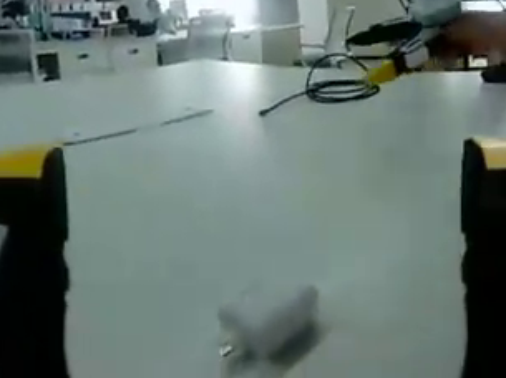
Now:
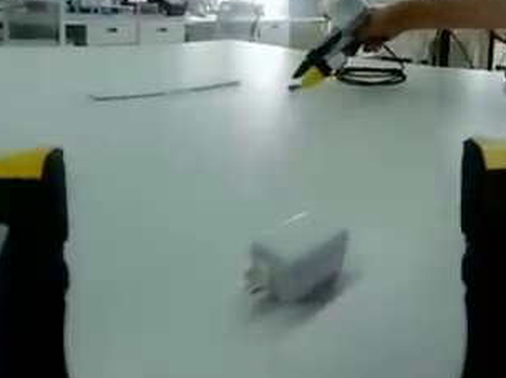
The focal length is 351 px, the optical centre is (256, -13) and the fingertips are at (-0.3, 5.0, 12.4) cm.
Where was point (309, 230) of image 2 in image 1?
[277, 291]
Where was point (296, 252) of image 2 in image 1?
[263, 317]
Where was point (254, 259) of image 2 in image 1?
[223, 325]
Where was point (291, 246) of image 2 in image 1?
[258, 311]
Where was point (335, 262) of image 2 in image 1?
[308, 316]
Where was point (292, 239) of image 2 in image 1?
[259, 304]
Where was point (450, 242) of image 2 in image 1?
[444, 250]
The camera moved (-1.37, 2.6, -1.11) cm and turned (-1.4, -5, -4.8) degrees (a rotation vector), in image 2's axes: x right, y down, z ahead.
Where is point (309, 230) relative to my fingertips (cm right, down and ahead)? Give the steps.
Match in image 1: (277, 291)
Lens distortion: too large to triangulate
Estimated depth ~ 15.1 cm
Right of the camera ~ 2.8 cm
Down from the camera ~ 12.9 cm
From the fingertips = (right, down, depth) - fingertips = (2.8, 12.9, 15.1) - (-0.3, 5.0, 12.4) = (3.1, 7.9, 2.7) cm
Between the fingers? no
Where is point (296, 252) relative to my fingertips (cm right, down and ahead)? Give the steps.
Match in image 1: (263, 317)
Lens distortion: too large to triangulate
Estimated depth ~ 13.2 cm
Right of the camera ~ 1.9 cm
Down from the camera ~ 12.8 cm
From the fingertips = (right, down, depth) - fingertips = (1.9, 12.8, 13.2) - (-0.3, 5.0, 12.4) = (2.2, 7.8, 0.8) cm
Between the fingers? no
